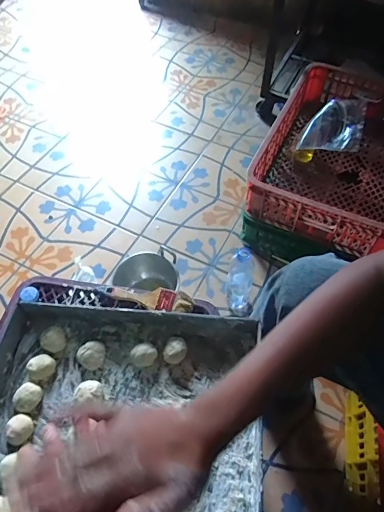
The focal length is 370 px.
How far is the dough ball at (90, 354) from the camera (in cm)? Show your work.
Opposite edges: (91, 340), (91, 371)
Real size: about 5.6 cm
Size in pixels = 371 - 340 = 31 px
Distance from the camera = focal length * real size / size in pixels = 370 * 5.6 / 31 = 66.8 cm
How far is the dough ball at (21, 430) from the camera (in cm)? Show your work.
Opposite edges: (19, 413), (19, 446)
Real size: about 5.3 cm
Size in pixels = 446 - 413 = 33 px
Distance from the camera = focal length * real size / size in pixels = 370 * 5.3 / 33 = 59.4 cm
